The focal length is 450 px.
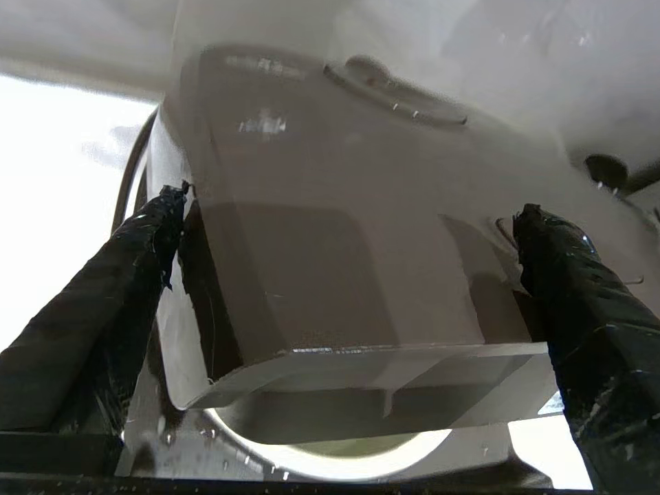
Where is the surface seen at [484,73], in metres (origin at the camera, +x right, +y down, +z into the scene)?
(0.182, -0.206, 0.543)

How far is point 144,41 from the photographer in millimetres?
396

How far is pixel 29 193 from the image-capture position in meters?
0.378

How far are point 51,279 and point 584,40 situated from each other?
1.996 feet

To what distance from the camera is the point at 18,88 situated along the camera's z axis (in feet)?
1.299

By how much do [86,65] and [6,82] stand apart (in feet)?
0.240

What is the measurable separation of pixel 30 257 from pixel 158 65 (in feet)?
0.696

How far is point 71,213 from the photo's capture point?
0.389 metres

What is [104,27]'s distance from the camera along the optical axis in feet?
1.233

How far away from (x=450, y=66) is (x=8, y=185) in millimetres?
469

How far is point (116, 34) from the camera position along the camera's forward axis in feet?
1.258

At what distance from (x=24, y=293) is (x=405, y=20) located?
0.428m

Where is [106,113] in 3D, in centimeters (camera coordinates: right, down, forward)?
(-22.0, -13.1, 42.6)

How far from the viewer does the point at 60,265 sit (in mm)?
371

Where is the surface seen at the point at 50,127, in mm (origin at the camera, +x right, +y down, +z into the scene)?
(-260, -112, 400)

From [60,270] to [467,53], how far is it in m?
0.470

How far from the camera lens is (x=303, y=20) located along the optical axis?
0.417 meters

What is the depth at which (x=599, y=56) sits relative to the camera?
0.556m
